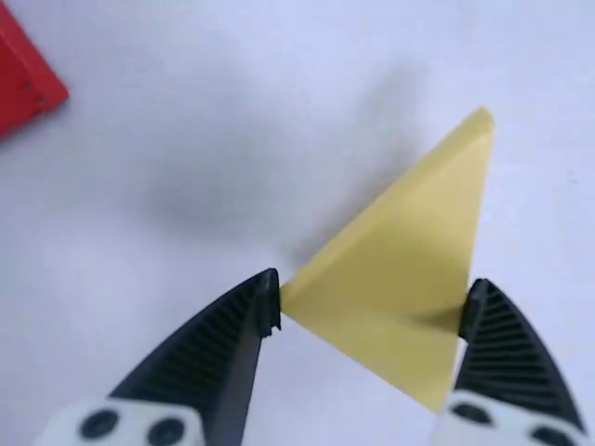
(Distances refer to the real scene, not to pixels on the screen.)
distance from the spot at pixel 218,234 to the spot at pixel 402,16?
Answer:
8.9 cm
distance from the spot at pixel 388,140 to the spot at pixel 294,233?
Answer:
4.4 cm
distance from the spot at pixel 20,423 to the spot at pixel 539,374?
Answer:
23.8 cm
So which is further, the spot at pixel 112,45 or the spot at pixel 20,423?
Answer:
The spot at pixel 20,423
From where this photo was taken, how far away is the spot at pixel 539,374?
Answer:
8.7 cm
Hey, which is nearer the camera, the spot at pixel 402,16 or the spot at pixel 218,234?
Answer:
The spot at pixel 402,16
